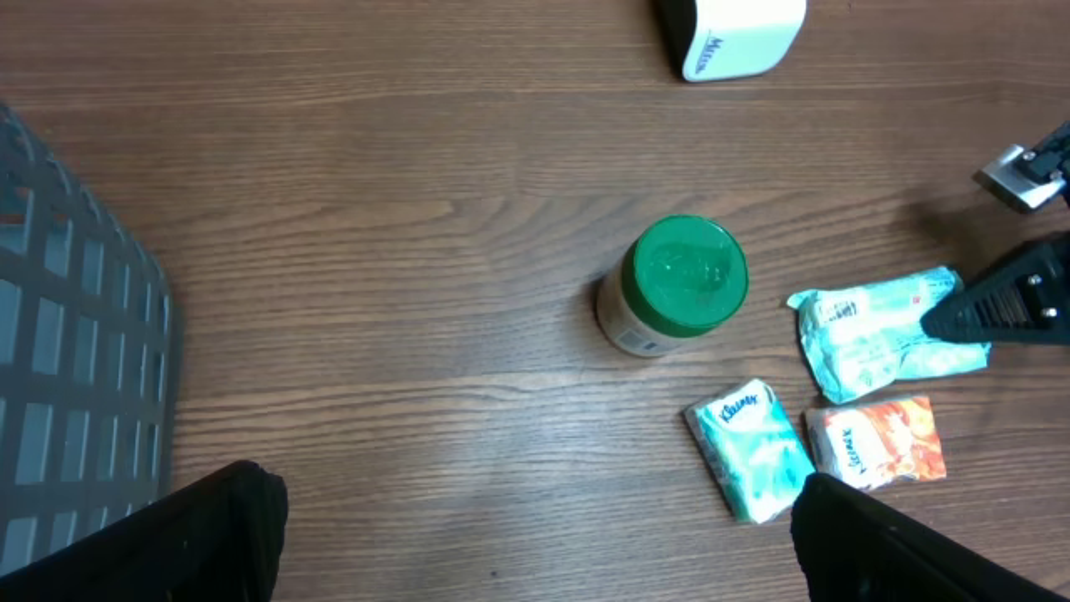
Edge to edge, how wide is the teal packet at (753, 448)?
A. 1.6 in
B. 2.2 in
B. 2.2 in

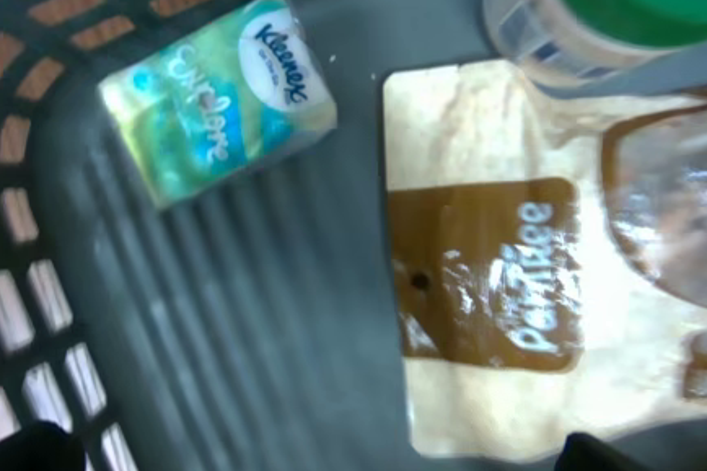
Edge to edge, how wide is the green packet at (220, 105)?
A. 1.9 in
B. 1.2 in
A. 1.9 in

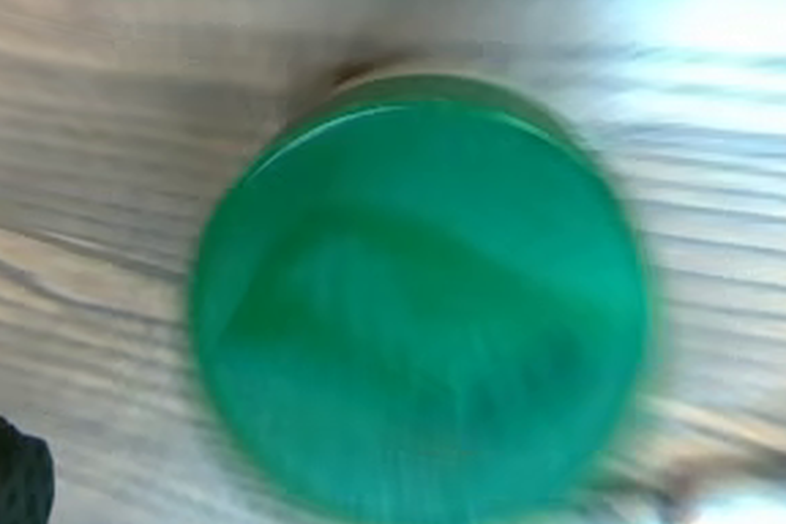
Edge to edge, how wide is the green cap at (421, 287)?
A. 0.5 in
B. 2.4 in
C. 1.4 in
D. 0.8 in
B. 2.4 in

